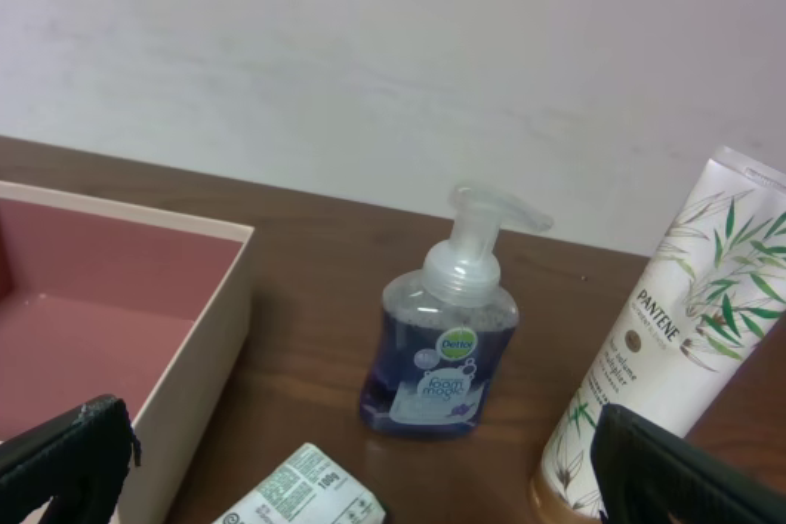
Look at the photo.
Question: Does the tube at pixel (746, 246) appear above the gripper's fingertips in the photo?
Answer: yes

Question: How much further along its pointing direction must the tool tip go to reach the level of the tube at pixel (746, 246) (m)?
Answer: ~0.095 m

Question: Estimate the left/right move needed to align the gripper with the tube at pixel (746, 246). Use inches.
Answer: 5.8 in to the right

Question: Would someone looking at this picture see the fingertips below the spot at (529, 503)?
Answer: no

